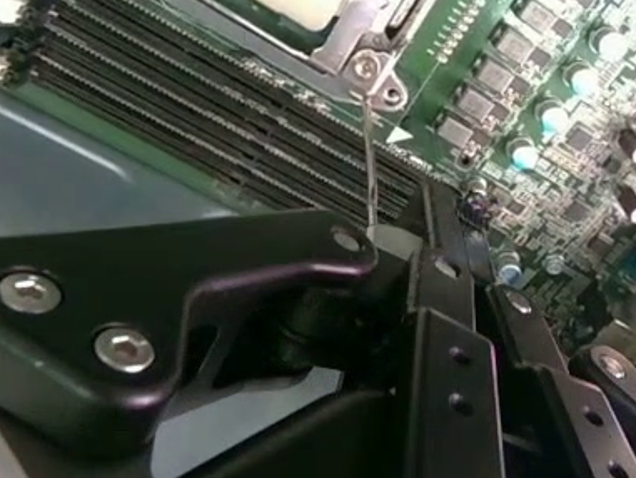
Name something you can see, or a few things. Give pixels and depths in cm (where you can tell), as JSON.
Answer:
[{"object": "thin wire locking lever", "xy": [369, 147]}, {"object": "cpu cover", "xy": [361, 20], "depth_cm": 18.9}]

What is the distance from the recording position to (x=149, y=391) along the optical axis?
6.9cm

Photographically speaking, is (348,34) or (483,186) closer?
(348,34)

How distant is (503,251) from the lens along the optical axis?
23.0cm

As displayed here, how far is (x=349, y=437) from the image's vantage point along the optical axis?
79 mm

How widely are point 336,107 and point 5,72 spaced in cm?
9.6

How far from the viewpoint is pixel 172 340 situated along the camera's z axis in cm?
7.6

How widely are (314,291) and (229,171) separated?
0.417 ft

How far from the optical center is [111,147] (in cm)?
22.5

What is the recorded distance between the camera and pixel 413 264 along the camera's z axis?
0.386ft

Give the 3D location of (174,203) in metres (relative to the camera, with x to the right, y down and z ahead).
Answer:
(-0.046, -0.012, 0.224)

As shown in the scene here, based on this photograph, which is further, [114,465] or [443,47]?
[443,47]

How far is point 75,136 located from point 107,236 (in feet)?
0.482

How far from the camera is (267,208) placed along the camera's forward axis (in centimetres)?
23.0

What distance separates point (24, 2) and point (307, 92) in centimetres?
8.1

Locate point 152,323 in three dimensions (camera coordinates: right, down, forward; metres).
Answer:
(-0.019, 0.010, 0.077)

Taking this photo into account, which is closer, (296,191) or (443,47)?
(443,47)

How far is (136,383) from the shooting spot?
6.9 centimetres
